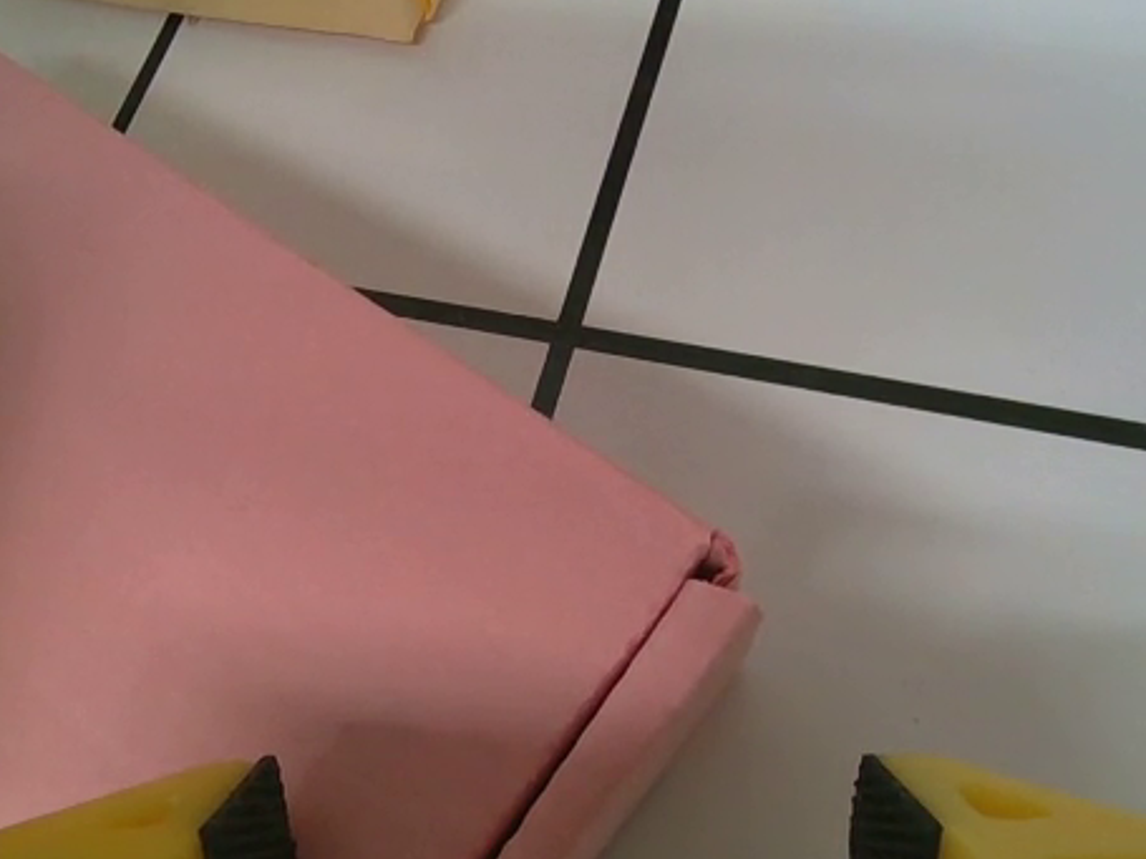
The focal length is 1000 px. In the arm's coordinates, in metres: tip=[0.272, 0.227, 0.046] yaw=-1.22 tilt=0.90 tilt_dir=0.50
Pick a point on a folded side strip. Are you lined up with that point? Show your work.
Folded side strip: pixel (610, 779)
Going straight down, the gripper lands at: (575, 816)
Error right in the picture ≈ 0.004 m
Error up in the picture ≈ 0.003 m
Picture right, in the arm's axes = (cos(yaw), sin(yaw)) = (cos(-1.22), sin(-1.22)) = (0.344, -0.939)
Picture up, in the arm's axes = (-sin(yaw), cos(yaw)) = (0.939, 0.344)
Move = error right * picture right + error up * picture up = 0.004 * (0.344, -0.939) + 0.003 * (0.939, 0.344) = (0.004, -0.003) m
New position = tip + move = (0.272, 0.227) + (0.004, -0.003) = (0.276, 0.224) m
Distance to move = sqrt(0.004^2 + (-0.003)^2) = 0.005 m
Lined up (within 0.02 m)? 0.005 < 0.02, so yes
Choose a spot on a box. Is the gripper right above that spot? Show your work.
Box: pixel (170, 487)
Going straight down, the gripper lands at: (575, 816)
Error right in the picture ≈ -0.046 m
Error up in the picture ≈ 0.037 m
Picture right, in the arm's axes = (cos(yaw), sin(yaw)) = (cos(-1.22), sin(-1.22)) = (0.344, -0.939)
Picture up, in the arm's axes = (-sin(yaw), cos(yaw)) = (0.939, 0.344)
Move = error right * picture right + error up * picture up = -0.046 * (0.344, -0.939) + 0.037 * (0.939, 0.344) = (0.019, 0.056) m
New position = tip + move = (0.272, 0.227) + (0.019, 0.056) = (0.291, 0.283) m
Distance to move = sqrt(0.019^2 + 0.056^2) = 0.059 m
Lined up (within 0.02 m)? 0.059 >= 0.02, so no
